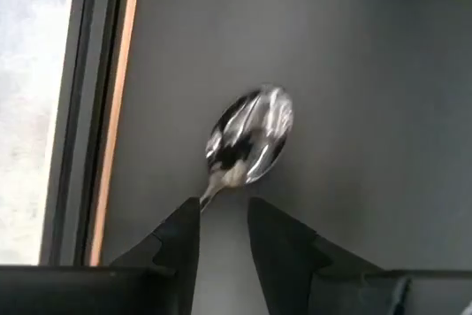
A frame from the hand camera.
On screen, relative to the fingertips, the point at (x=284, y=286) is lower.
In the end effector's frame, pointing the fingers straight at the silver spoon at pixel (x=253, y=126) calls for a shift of 17 millimetres to the right and 24 millimetres up.
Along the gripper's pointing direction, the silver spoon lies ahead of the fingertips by 35 millimetres.
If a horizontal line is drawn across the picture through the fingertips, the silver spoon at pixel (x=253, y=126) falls above it.
